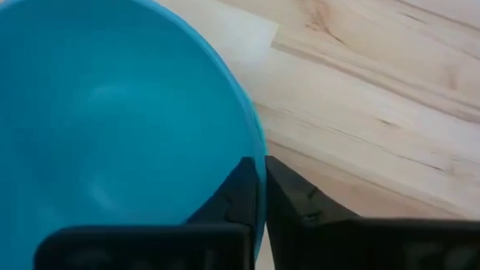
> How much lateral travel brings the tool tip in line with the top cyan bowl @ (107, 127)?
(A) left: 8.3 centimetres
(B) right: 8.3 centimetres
A
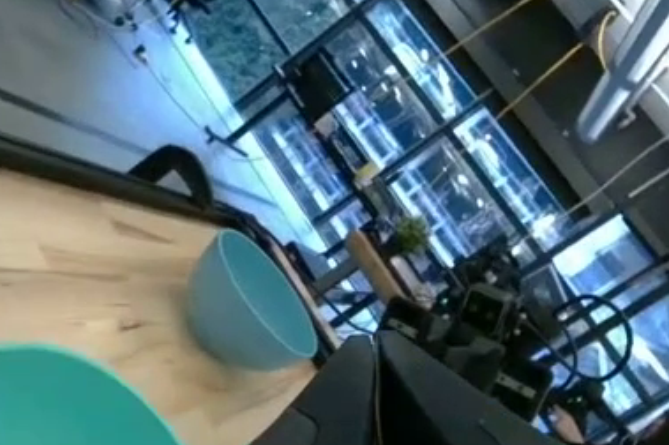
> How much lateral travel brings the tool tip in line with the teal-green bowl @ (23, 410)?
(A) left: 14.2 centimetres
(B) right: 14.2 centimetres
A
